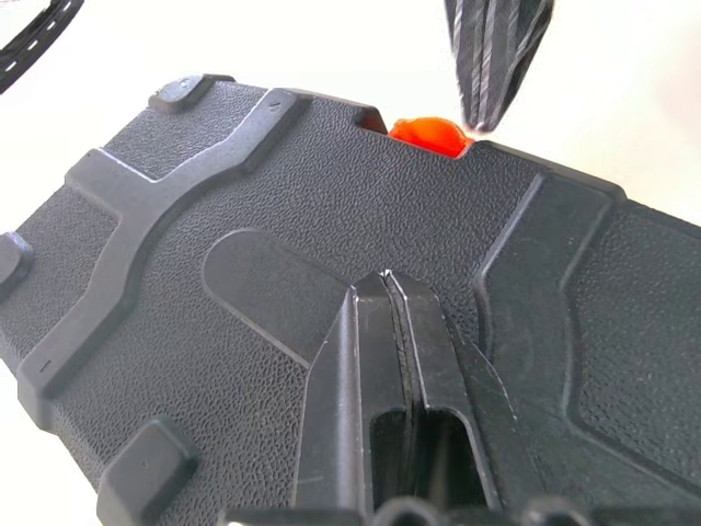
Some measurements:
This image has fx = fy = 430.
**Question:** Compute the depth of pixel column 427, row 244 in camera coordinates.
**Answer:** 11.3 centimeters or so.

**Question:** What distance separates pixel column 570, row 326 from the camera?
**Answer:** Pixel column 570, row 326 sits about 9.6 centimeters away.

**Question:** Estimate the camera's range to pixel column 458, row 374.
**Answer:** Roughly 6.3 centimeters.

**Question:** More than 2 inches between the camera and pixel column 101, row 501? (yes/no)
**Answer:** Yes

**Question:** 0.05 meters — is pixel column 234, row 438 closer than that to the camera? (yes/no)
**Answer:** No

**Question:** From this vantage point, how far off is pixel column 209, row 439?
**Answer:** Approximately 10.0 centimeters.

